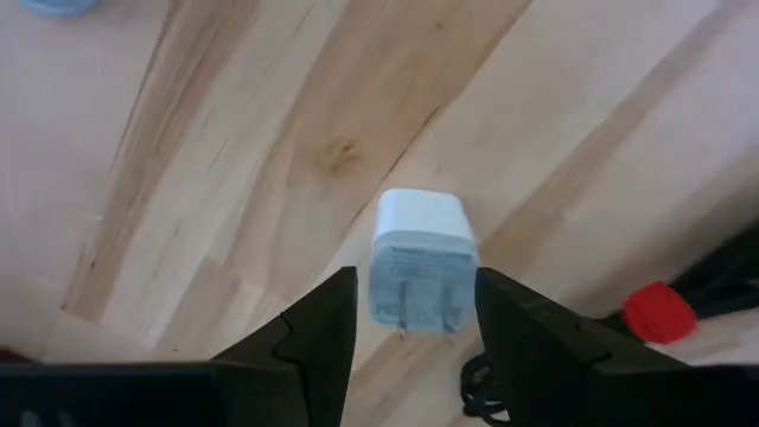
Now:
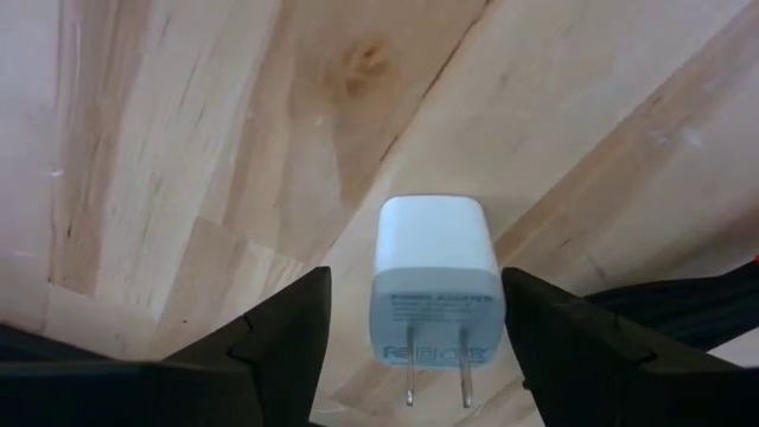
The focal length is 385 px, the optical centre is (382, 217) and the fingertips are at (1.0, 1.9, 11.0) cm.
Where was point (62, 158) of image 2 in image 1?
[105, 206]
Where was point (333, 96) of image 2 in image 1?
[320, 175]
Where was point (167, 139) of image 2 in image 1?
[191, 197]
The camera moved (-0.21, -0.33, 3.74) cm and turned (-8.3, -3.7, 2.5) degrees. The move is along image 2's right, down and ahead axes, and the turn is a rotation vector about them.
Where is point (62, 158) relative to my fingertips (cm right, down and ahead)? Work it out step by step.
Match in image 1: (105, 206)
Lens distortion: small
With the camera's turn undone = (105, 206) rotated by (8.3, 3.7, -2.5) degrees = (137, 163)
Parallax in x = 137 − 62 = 75 px
Pixels from centre = 137 − 382 = -245 px
Depth = (focal length × move right − pixels from centre × move ahead) ÷ parallax = (385 × (-0.21) − (-245) × 3.74) ÷ 75 = (-80.85 − (-916.3)) ÷ 75 = 835.45 ÷ 75 = 11.1 cm
Right of the camera ≈ -9.4 cm
Down from the camera ≈ -1.7 cm
From the fingertips = (right, down, depth) − fingertips = (-9.4, -1.7, 11.1) − (1.0, 1.9, 11.0) = (-10.4, -3.6, 0.1) cm
Between the fingers? no
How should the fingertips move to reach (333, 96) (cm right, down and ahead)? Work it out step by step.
Match in image 1: (320, 175)
Lens distortion: small
With the camera's turn undone = (320, 175) rotated by (8.3, 3.7, -2.5) degrees = (341, 120)
Parallax in y = 120 − 96 = 24 px
Pixels from centre = 120 − 217 = -97 px
Depth = (focal length × move down − pixels from centre × move ahead) ÷ parallax = (385 × (-0.33) − (-97) × 3.74) ÷ 24 = (-127.05 − (-362.78)) ÷ 24 = 235.73 ÷ 24 = 9.8 cm
Right of the camera = (x − centre x) × depth ÷ focal length = (333 − 382) × 9.8 ÷ 385 = -1.2 cm
Down from the camera = (y − centre y) × depth ÷ focal length = (96 − 217) × 9.8 ÷ 385 = -3.1 cm
From the fingertips = (right, down, depth) − fingertips = (-1.2, -3.1, 9.8) − (1.0, 1.9, 11.0) = (-2.2, -5.0, -1.2) cm
Between the fingers? no
